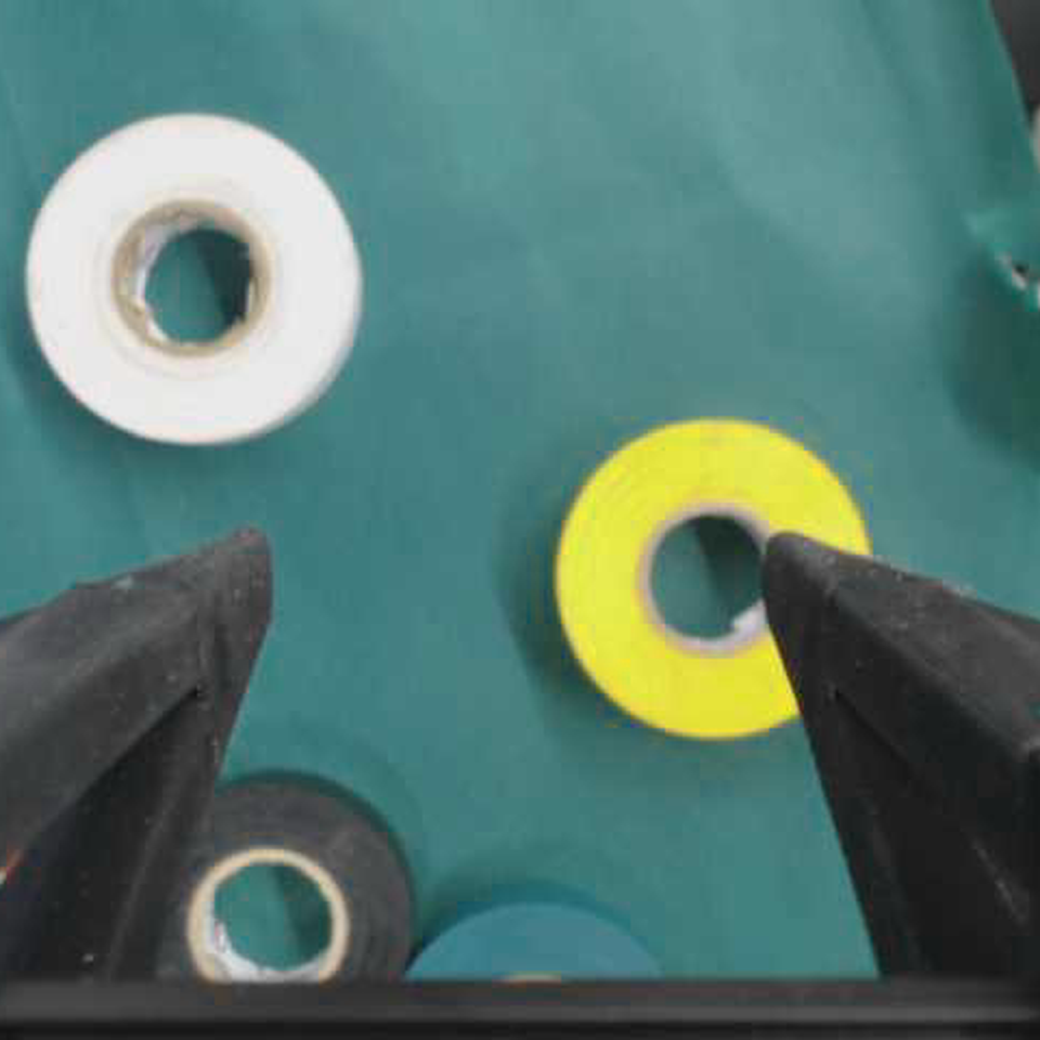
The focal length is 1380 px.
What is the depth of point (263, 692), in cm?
34.2
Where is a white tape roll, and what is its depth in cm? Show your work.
Location: (196, 280)
Endpoints: (27, 279), (360, 279)
Size in pixels = 360 - 27 = 333 px
Real size ≈ 7.8 cm
Depth = focal length × real size / size in pixels = 1380 × 7.8 / 333 = 32.3 cm
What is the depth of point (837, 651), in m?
0.141
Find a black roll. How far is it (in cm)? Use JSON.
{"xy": [278, 906], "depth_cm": 33.8}
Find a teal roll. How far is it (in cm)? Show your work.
Location: (531, 945)
Endpoints: (430, 942), (638, 942)
Size in pixels = 638 - 430 = 208 px
Real size ≈ 4.9 cm
Depth = focal length × real size / size in pixels = 1380 × 4.9 / 208 = 32.5 cm
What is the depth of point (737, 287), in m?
0.346
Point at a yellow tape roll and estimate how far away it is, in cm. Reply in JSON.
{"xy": [700, 581], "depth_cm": 34.3}
